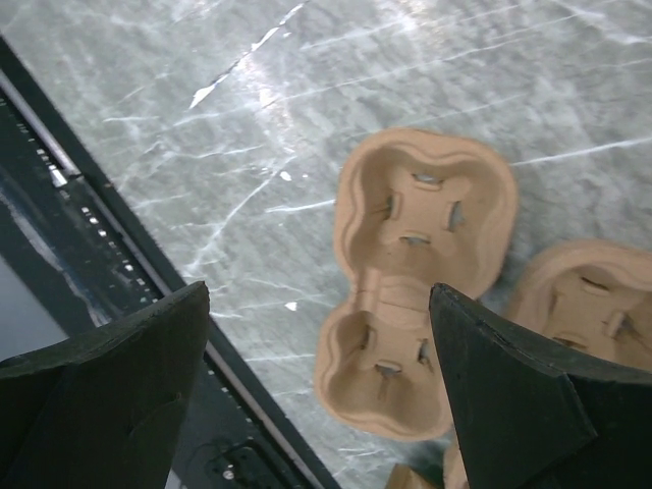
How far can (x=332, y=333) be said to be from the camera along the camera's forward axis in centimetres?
27.7

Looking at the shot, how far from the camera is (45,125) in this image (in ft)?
1.12

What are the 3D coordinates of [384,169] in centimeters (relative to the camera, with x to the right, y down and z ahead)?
(3.3, -4.8, 26.3)

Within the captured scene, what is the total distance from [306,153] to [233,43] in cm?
9.2

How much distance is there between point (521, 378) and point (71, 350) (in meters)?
0.09

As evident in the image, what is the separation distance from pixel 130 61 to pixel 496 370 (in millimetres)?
333

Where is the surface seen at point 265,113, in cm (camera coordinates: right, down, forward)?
(-5.0, -9.4, 29.2)

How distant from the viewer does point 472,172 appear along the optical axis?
24.7 centimetres

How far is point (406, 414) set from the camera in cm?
29.1

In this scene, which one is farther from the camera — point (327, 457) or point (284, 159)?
point (327, 457)

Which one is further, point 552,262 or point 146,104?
point 146,104

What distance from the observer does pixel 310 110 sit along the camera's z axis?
28.4 cm

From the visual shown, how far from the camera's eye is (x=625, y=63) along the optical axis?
0.766ft

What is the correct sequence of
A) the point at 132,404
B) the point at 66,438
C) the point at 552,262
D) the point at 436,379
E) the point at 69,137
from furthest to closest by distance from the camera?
the point at 69,137, the point at 436,379, the point at 552,262, the point at 132,404, the point at 66,438

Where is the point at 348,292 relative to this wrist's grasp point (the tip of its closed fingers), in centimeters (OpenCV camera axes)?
(1.7, 2.2, 16.9)

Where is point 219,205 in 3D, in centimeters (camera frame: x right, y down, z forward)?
(-9.1, -3.0, 32.2)

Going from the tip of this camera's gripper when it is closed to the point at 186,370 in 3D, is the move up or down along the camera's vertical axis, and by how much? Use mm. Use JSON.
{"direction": "down", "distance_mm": 22}

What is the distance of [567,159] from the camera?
255mm

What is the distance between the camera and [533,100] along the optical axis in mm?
250

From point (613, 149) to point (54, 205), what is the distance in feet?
1.45

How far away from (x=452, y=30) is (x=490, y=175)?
3.86 inches

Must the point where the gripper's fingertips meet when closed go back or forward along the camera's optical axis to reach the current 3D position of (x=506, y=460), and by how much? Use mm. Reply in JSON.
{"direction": "back", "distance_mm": 65}

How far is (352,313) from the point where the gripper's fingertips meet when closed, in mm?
128

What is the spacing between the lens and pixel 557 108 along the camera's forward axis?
0.25 metres

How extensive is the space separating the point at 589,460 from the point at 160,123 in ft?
1.09

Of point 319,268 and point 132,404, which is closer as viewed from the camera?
point 132,404

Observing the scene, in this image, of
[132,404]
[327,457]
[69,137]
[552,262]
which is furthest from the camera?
[327,457]
